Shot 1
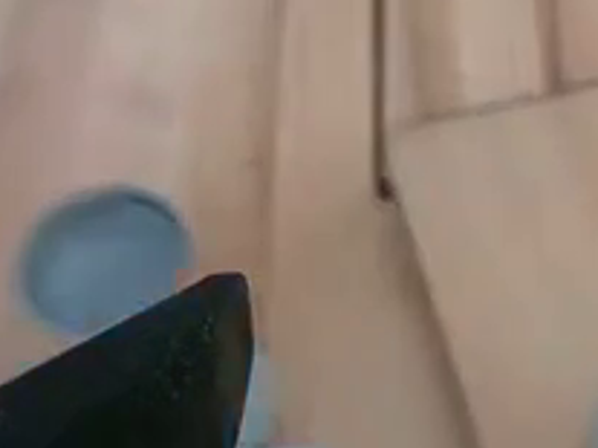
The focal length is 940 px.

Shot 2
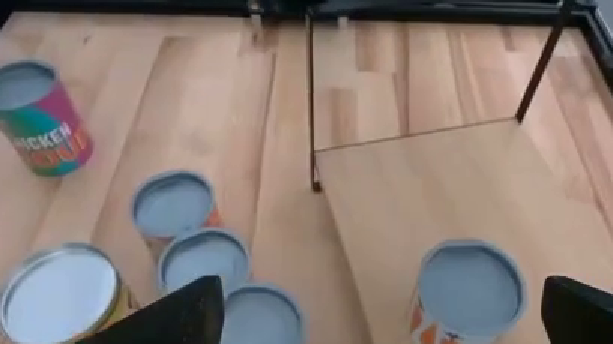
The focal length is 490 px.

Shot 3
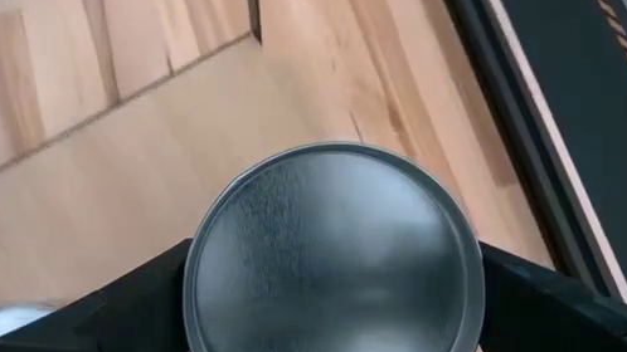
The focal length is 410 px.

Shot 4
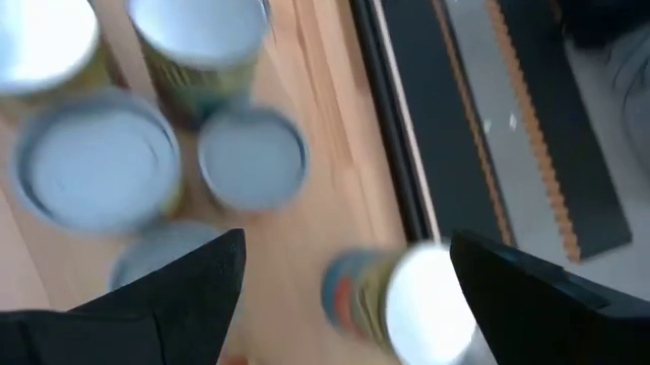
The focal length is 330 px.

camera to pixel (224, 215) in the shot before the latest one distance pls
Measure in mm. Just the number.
92
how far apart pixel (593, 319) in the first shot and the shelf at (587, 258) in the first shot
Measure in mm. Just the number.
27
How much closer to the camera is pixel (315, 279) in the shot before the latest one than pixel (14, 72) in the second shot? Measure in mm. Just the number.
357
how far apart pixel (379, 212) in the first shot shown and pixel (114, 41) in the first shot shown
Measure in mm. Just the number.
168
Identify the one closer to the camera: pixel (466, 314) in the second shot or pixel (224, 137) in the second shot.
pixel (466, 314) in the second shot
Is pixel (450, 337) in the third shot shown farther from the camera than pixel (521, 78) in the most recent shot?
No.
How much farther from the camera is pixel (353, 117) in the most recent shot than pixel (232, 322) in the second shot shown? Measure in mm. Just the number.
49
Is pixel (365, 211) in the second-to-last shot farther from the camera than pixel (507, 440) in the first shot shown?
No.
